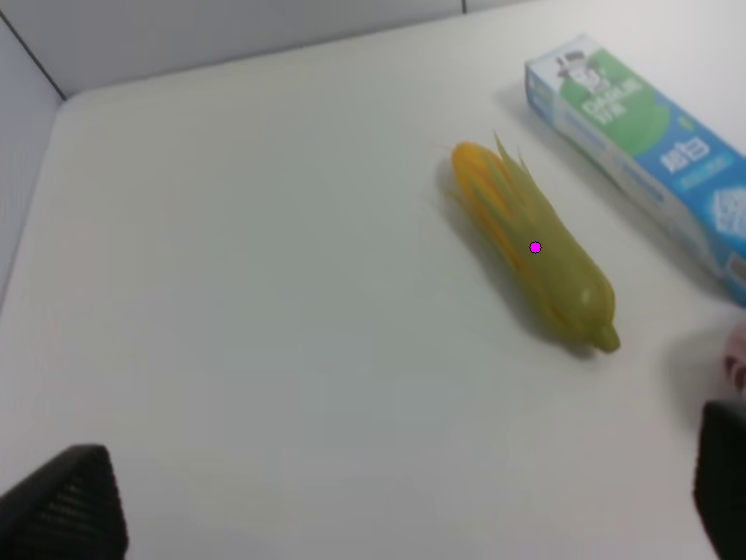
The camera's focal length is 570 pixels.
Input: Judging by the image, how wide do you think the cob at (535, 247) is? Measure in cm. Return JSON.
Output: {"result_cm": 5.1}
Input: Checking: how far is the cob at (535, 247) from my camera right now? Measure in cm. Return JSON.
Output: {"result_cm": 41.4}
